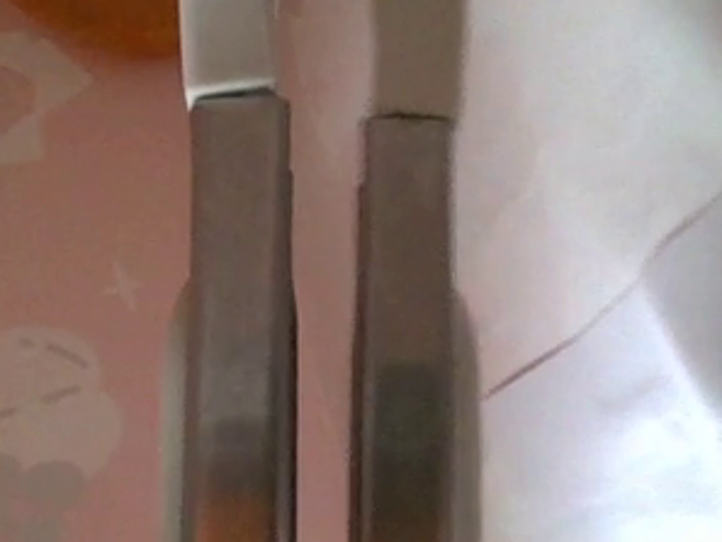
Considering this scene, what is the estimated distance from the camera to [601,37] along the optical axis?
0.561 ft

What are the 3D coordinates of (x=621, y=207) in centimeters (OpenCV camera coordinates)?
(4.9, -1.2, 18.5)

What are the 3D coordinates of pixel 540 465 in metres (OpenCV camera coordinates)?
(0.048, 0.052, 0.253)

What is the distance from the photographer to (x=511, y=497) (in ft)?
0.905

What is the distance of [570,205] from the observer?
19.8 centimetres

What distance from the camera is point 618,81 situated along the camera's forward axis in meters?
0.172

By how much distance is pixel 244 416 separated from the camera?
0.242ft

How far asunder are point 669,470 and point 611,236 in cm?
5.5

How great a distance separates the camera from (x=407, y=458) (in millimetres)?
74

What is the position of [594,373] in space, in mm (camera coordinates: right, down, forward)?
(52, 23, 215)

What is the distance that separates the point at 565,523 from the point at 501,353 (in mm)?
53

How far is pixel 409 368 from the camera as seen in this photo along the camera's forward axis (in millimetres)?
76

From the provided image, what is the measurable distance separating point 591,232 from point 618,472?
0.210 feet

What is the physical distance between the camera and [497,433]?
267 mm

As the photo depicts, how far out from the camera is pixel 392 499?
73 millimetres
